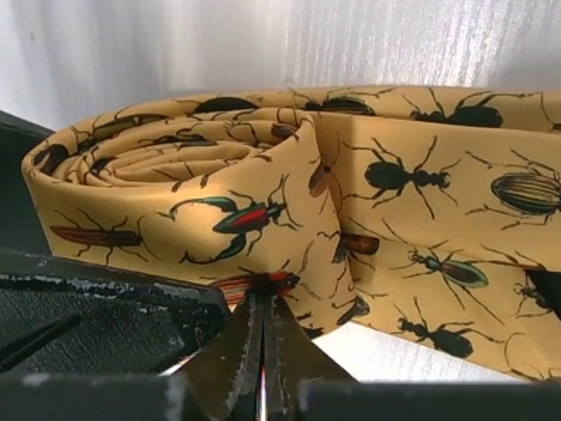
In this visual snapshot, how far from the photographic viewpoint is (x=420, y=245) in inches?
5.78

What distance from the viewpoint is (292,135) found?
144mm

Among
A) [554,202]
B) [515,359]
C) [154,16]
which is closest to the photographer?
[554,202]

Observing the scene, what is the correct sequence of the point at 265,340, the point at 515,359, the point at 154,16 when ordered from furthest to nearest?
the point at 154,16, the point at 515,359, the point at 265,340

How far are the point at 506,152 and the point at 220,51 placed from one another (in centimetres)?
9.9

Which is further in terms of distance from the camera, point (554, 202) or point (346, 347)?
point (346, 347)

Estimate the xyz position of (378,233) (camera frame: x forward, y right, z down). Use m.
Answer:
(0.150, 0.027, 0.007)

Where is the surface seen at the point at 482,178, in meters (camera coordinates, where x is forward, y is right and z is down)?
(0.133, 0.049, -0.007)

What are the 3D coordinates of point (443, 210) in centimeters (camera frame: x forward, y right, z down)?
(14.0, 4.1, 0.1)

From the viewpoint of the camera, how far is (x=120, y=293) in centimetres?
12.3

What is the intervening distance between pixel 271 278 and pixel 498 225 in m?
0.058

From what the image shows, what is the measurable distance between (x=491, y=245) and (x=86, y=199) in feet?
0.335

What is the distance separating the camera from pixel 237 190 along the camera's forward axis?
0.129m

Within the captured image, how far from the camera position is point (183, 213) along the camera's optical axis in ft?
0.416

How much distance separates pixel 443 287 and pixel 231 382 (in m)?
0.089

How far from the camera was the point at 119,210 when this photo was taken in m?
0.130

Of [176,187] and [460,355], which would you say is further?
[460,355]

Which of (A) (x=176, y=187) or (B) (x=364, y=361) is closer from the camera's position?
(A) (x=176, y=187)

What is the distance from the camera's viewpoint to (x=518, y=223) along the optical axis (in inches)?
5.23

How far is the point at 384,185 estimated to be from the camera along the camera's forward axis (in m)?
0.144

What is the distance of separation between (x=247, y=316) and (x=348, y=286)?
0.155ft

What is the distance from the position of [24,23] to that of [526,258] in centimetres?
20.7

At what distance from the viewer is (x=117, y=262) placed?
140 millimetres
